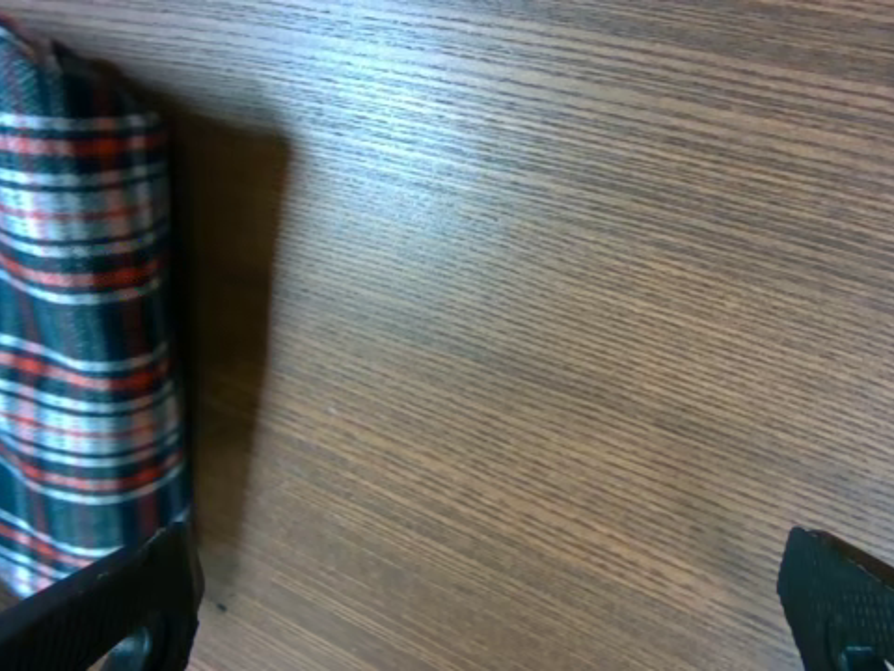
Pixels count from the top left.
Is the plaid cloth at [49, 422] less than 10 centimeters from where the fingers end? Answer: no
